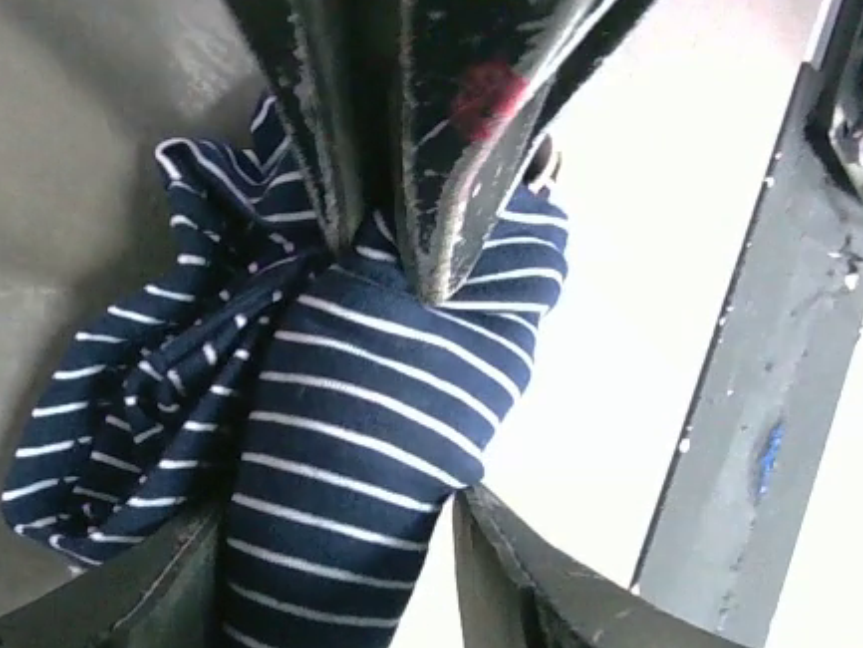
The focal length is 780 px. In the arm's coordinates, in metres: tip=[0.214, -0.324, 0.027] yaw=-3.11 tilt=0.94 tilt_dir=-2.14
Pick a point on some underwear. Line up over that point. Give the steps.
Underwear: pixel (341, 425)
Where the gripper would land: (346, 506)
Gap right in the image ≈ -0.015 m
Gap up in the image ≈ 0.019 m
Image right, in the arm's axes = (cos(yaw), sin(yaw)) = (cos(-3.11), sin(-3.11)) = (-1.000, -0.032)
Image up, in the arm's axes = (-sin(yaw), cos(yaw)) = (0.032, -1.000)
Move = gap right · image right + gap up · image up = -0.015 · (-1.000, -0.032) + 0.019 · (0.032, -1.000) = (0.016, -0.019) m
Target = tip + move = (0.214, -0.324) + (0.016, -0.019) = (0.230, -0.343) m
Length of the move = √(0.016² + (-0.019)²) = 0.025 m
Already lined up (within 0.02 m)? 0.025 ≥ 0.02, so no
